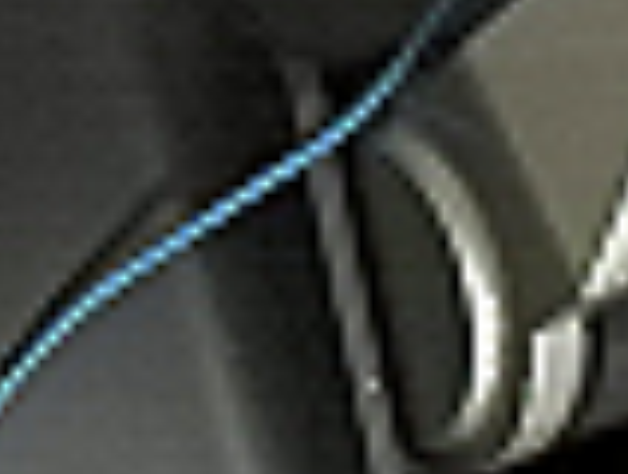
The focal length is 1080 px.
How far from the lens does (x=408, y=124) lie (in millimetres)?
320

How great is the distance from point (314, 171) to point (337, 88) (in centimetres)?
8.7

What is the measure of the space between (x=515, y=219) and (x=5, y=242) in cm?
15.3

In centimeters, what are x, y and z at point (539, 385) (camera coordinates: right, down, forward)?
(6.0, 4.1, 30.7)

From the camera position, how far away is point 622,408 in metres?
0.332

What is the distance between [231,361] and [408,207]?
7.9 cm

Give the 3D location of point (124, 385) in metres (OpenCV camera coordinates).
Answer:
(-0.060, 0.047, 0.336)

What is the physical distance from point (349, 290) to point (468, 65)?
7.4 centimetres

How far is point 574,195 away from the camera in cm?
29.0

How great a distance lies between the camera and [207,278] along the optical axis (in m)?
0.346

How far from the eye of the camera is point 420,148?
0.314 meters

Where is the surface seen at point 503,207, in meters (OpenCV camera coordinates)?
(0.049, -0.008, 0.304)

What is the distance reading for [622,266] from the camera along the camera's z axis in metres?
0.289

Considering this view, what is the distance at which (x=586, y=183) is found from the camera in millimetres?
287

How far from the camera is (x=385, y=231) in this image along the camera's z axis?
12.73 inches

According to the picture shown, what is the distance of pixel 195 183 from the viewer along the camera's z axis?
35.5cm
